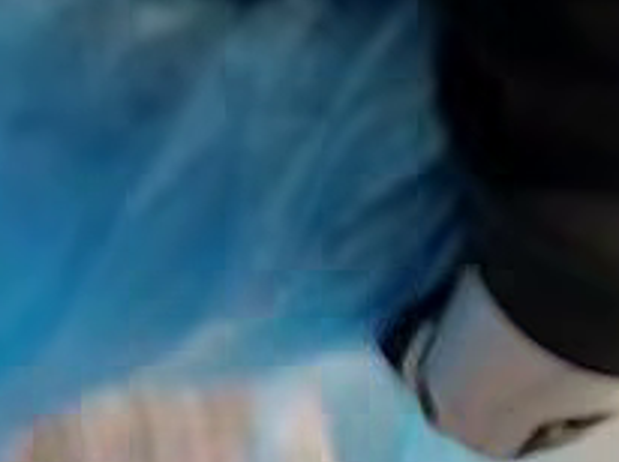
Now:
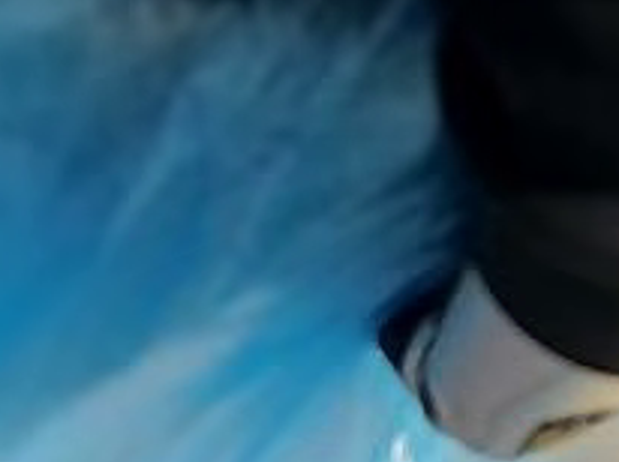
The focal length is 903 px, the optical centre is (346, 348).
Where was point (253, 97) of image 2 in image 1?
moved
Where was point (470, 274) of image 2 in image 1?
on the gripper
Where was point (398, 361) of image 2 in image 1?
on the gripper
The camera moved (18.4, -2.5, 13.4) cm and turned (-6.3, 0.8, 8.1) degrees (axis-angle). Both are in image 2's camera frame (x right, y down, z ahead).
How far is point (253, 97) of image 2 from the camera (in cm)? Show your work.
Match in image 1: it moved, so can't triangulate
Depth ~ 8.2 cm
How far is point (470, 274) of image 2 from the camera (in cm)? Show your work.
Match in image 1: it moves with the camera, so can't triangulate
Depth ~ 8.4 cm
